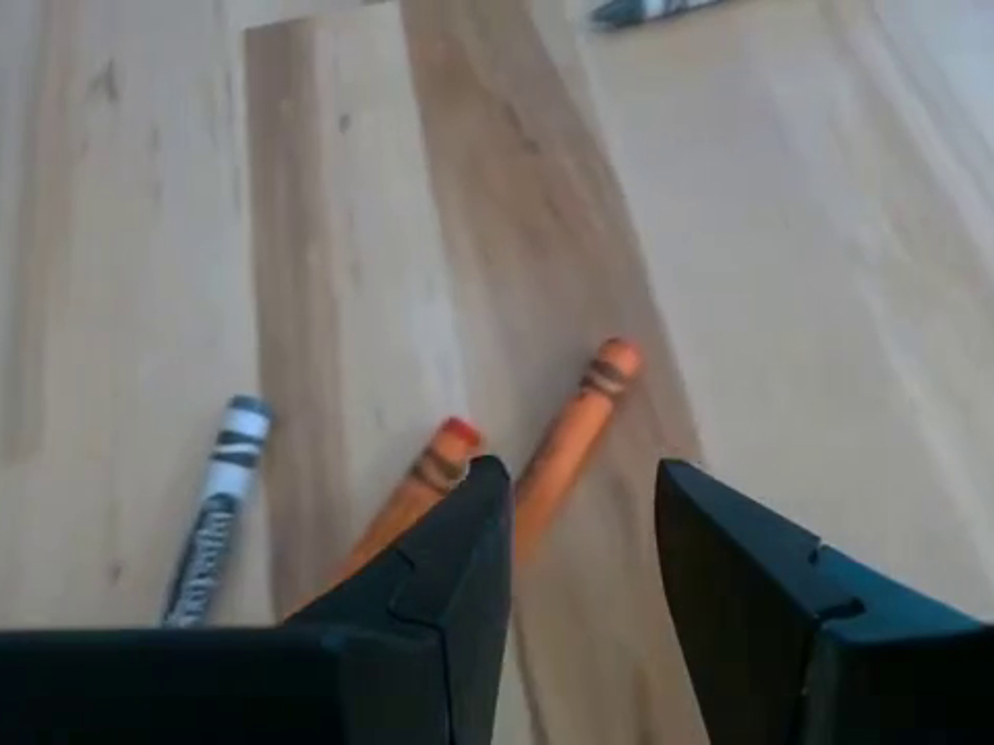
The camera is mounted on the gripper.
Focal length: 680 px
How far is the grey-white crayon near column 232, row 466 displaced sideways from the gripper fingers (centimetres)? left: 6.9 centimeters
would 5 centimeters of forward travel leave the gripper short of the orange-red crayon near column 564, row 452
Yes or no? no
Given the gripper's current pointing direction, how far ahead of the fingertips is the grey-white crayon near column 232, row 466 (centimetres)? about 2.2 centimeters
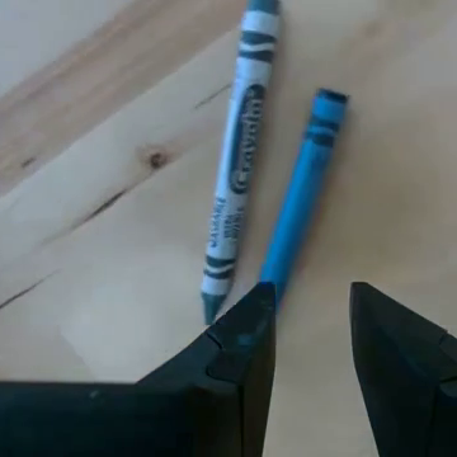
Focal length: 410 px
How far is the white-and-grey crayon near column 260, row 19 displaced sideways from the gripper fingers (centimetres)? left: 1.5 centimeters
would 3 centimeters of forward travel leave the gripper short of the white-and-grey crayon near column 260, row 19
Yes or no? no
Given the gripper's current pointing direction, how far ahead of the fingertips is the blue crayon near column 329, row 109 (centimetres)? about 1.3 centimeters
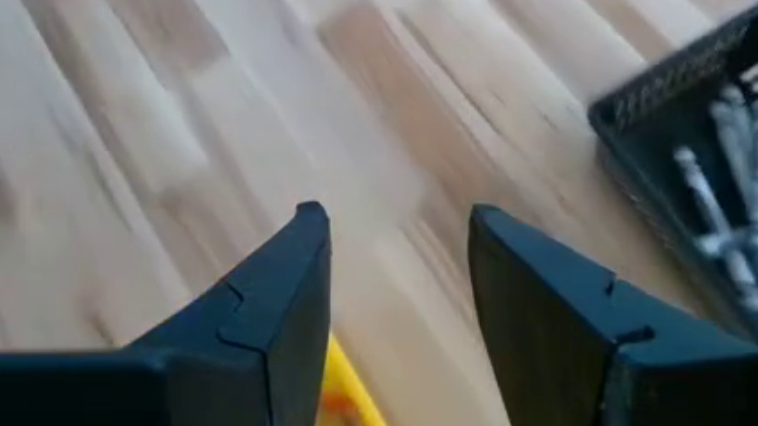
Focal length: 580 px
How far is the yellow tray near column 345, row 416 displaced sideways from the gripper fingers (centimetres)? left: 1.5 centimeters
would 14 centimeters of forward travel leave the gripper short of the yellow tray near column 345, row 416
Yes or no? no
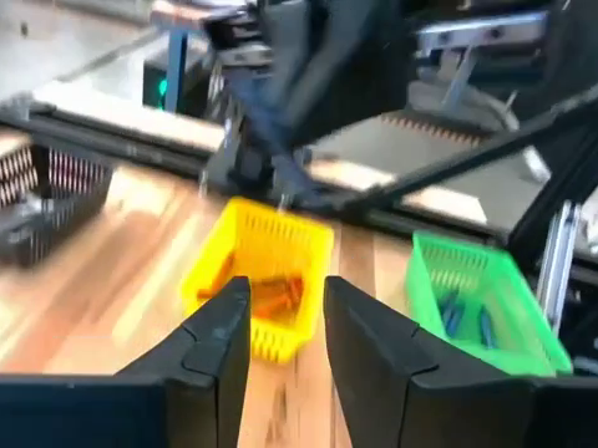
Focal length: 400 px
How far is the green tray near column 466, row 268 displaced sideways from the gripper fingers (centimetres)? right: 22.9 centimeters
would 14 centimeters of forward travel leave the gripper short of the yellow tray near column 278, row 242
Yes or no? yes
